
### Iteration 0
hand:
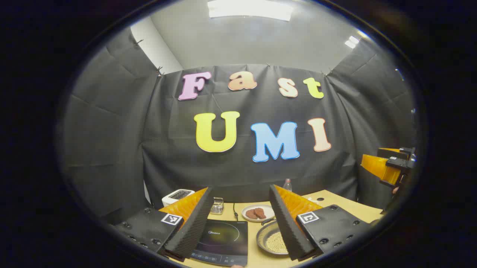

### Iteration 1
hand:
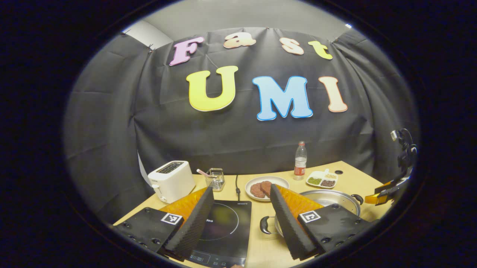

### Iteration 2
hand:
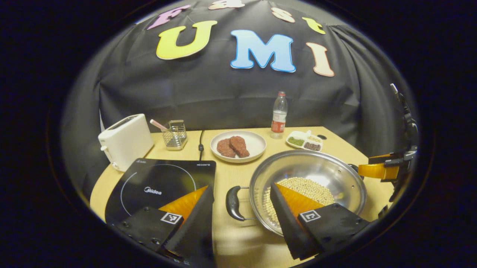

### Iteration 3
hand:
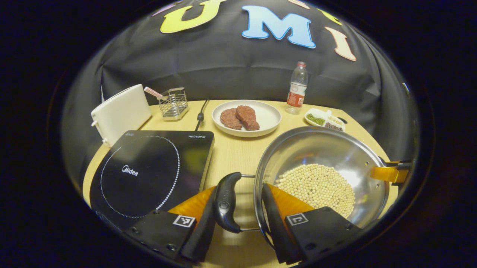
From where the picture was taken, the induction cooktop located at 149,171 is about 15cm away.
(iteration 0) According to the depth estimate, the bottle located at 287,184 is 65cm from the camera.
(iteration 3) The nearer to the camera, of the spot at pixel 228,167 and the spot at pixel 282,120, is the spot at pixel 228,167.
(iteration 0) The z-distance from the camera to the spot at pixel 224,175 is 81cm.
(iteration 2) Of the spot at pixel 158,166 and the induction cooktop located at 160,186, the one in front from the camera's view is the induction cooktop located at 160,186.
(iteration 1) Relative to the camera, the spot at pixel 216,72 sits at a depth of 68cm.
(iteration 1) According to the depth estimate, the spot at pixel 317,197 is 33cm from the camera.
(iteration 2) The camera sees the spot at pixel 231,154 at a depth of 40cm.
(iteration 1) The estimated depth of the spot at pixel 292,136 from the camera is 68cm.
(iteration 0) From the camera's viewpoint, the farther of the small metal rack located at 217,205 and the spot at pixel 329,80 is the spot at pixel 329,80.
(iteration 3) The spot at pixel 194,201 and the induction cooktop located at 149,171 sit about 11cm from each other.
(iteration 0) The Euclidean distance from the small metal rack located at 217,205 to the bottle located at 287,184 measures 47cm.
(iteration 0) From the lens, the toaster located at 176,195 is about 54cm away.
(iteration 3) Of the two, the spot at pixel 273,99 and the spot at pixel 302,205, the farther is the spot at pixel 273,99.
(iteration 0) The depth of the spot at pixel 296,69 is 105cm.
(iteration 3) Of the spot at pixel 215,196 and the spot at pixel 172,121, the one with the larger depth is the spot at pixel 172,121.
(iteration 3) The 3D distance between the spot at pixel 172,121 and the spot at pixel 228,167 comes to 29cm.
